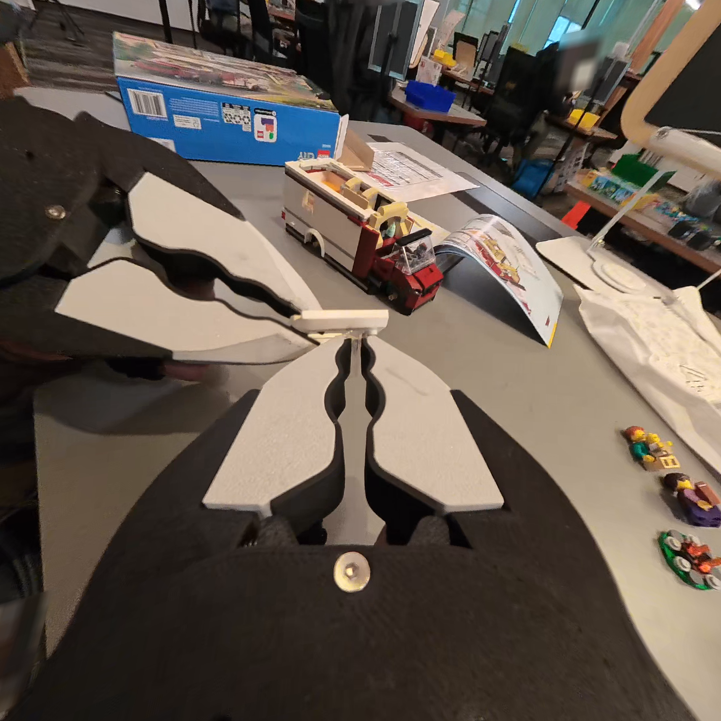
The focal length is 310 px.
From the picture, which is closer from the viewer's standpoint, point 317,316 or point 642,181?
point 317,316

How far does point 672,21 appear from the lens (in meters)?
4.312

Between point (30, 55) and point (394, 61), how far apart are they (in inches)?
137.56

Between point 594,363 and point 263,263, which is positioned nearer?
point 263,263

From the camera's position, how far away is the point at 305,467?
71 millimetres

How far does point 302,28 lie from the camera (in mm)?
1888

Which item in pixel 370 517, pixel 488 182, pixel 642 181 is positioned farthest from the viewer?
pixel 642 181

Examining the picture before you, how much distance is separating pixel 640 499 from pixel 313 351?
0.268m

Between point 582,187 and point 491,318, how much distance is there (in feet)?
5.383

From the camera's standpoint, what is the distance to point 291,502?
0.066 meters

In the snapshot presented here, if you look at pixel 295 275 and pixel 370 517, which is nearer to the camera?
pixel 295 275

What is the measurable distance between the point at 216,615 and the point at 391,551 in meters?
0.028

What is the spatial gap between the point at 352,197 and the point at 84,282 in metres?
0.254

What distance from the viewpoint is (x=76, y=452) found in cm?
16.4

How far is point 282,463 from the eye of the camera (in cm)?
7.2

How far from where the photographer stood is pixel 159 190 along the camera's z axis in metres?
0.122

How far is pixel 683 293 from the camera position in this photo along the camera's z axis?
417mm

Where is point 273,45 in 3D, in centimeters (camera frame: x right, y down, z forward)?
(-75.5, -276.0, 267.5)

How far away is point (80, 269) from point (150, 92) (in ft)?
1.229

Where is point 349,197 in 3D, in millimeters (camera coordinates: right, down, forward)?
(-10, -164, 308)

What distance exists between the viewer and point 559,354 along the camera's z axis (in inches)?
12.47

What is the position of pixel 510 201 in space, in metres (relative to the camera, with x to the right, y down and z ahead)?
(0.291, -0.308, 0.594)

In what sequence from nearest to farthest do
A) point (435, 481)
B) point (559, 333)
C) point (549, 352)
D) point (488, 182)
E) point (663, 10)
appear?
point (435, 481) < point (549, 352) < point (559, 333) < point (488, 182) < point (663, 10)
